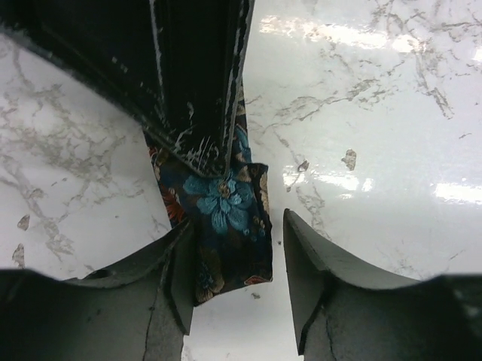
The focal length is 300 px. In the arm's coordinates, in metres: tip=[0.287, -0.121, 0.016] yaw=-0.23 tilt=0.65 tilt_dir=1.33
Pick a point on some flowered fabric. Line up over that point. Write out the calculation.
Flowered fabric: at (228, 207)
Spot straight below the gripper: (242, 218)
Error right in the image: about -0.005 m
Error up in the image: about 0.013 m
Image right, in the arm's axes = (cos(yaw), sin(yaw)) = (cos(-0.23), sin(-0.23)) = (0.974, -0.228)
Image up, in the arm's axes = (-sin(yaw), cos(yaw)) = (0.228, 0.974)
Move = error right * image right + error up * image up = -0.005 * (0.974, -0.228) + 0.013 * (0.228, 0.974) = (-0.002, 0.014) m
New position = tip + move = (0.287, -0.121) + (-0.002, 0.014) = (0.285, -0.107) m
Length of the move = sqrt((-0.002)^2 + 0.014^2) = 0.014 m
Lined up to begin with (within 0.02 m)? 0.014 < 0.02, so yes
